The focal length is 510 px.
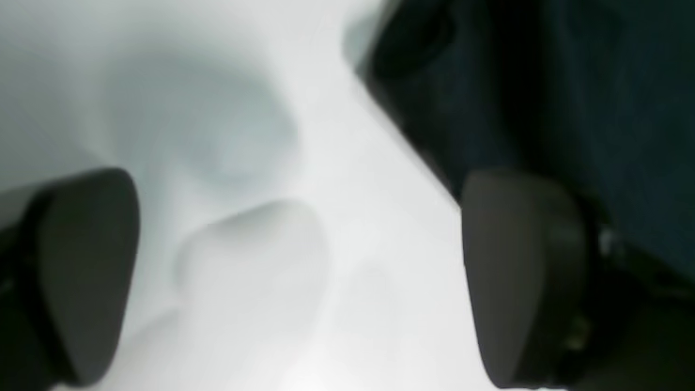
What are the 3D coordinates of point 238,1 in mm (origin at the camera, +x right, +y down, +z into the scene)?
(-30, -53, 139)

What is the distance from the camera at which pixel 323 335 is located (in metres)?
0.14

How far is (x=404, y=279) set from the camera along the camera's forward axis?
0.16m

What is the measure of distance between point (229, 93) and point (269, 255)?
4.5 cm

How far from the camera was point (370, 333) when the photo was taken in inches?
6.01

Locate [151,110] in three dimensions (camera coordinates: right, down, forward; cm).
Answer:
(-4.9, -2.1, 12.4)

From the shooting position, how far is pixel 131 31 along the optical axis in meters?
0.12

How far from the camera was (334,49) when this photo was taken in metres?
0.15

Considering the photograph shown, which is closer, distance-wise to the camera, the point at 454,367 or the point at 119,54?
the point at 119,54

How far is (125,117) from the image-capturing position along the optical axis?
121 millimetres

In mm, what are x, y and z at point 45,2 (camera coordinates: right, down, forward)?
(-70, -45, 113)

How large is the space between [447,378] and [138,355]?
98 mm

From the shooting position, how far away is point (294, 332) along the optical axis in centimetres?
13.9

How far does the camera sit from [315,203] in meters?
0.15

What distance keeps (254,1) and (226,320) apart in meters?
0.09

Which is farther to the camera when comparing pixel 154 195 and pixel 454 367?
pixel 454 367

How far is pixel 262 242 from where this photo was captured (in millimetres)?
137

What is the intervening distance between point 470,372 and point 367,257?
5.6cm
